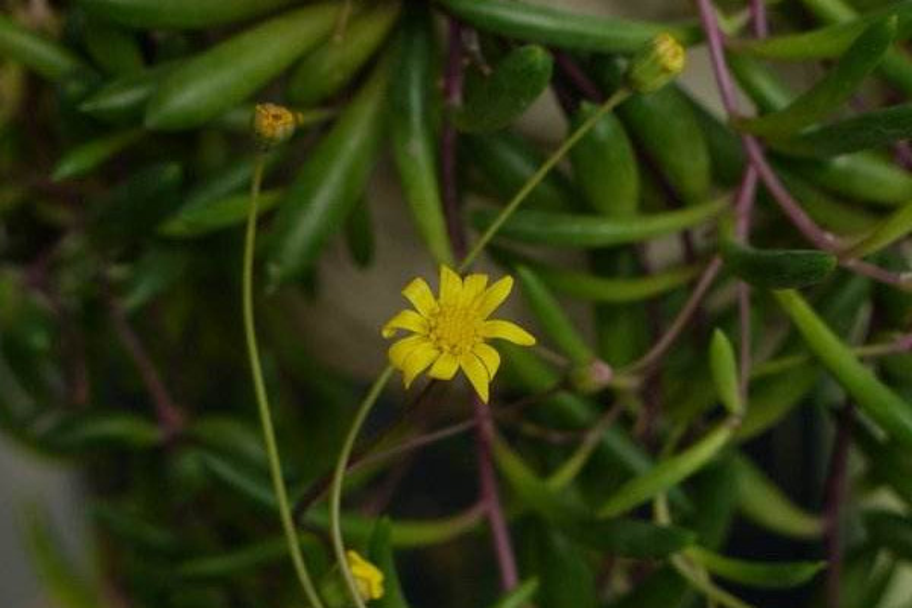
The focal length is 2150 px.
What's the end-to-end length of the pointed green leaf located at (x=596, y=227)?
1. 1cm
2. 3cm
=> 2.
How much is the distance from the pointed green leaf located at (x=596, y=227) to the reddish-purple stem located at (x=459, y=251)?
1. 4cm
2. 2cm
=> 2.
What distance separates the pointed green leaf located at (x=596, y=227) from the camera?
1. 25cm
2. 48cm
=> 1.
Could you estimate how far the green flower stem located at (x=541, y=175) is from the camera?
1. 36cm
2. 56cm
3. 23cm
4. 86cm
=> 3.
